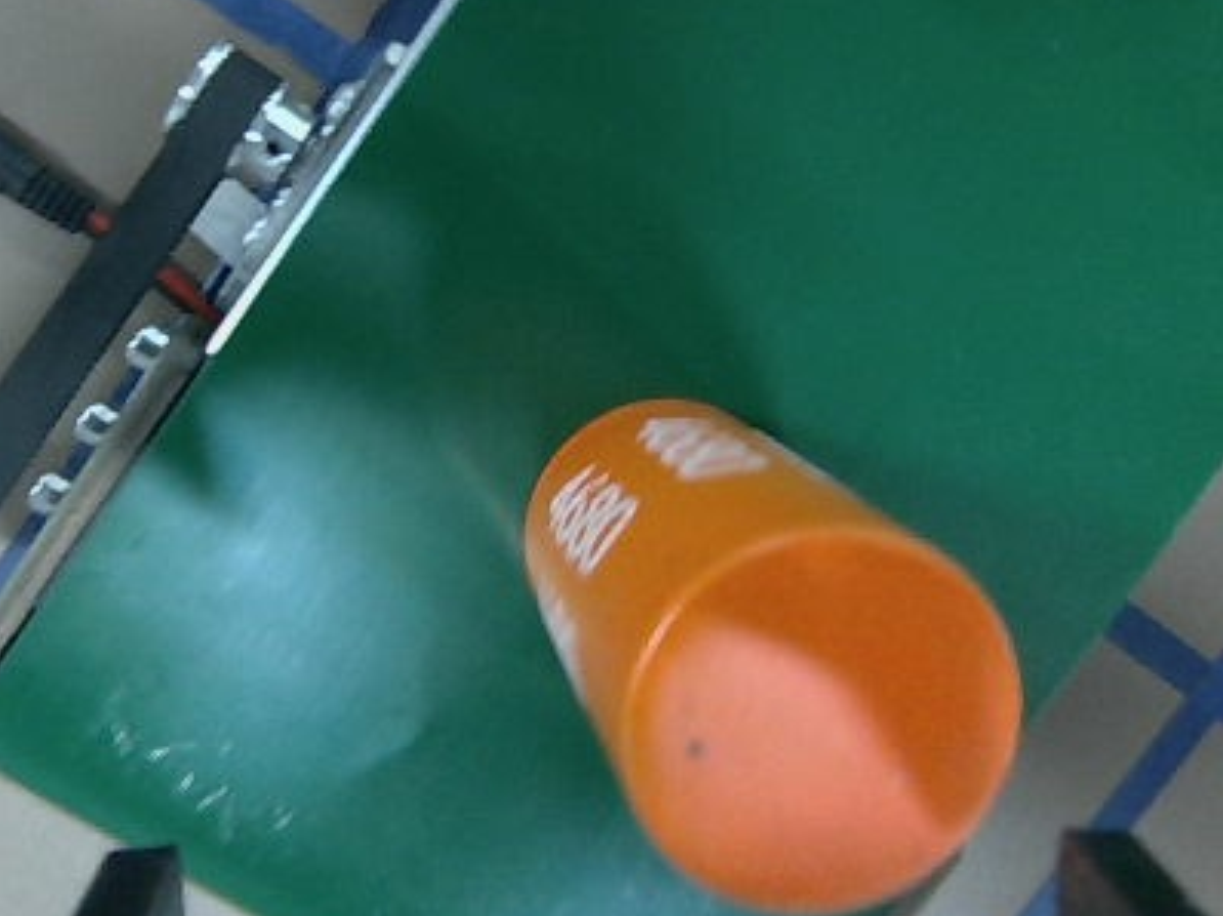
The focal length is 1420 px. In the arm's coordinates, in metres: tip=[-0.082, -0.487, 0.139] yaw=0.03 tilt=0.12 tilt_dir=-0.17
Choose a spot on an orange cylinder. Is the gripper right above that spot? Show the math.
Orange cylinder: at (800, 683)
Where the gripper would land: (525, 653)
Gap right in the image ≈ 0.024 m
Gap up in the image ≈ 0.018 m (measured in the arm's xy plane; from this camera angle, the point appears below the landing spot)
Image right, in the arm's axes = (cos(yaw), sin(yaw)) = (cos(0.03), sin(0.03)) = (1.000, 0.030)
Image up, in the arm's axes = (-sin(yaw), cos(yaw)) = (-0.030, 1.000)
Move = gap right · image right + gap up · image up = 0.024 · (1.000, 0.030) + 0.018 · (-0.030, 1.000) = (0.023, 0.019) m
Goal = tip + move = (-0.082, -0.487) + (0.023, 0.019) = (-0.059, -0.468) m
Distance to move = √(0.023² + 0.019²) = 0.030 m
Lined up (within 0.02 m)? 0.030 ≥ 0.02, so no
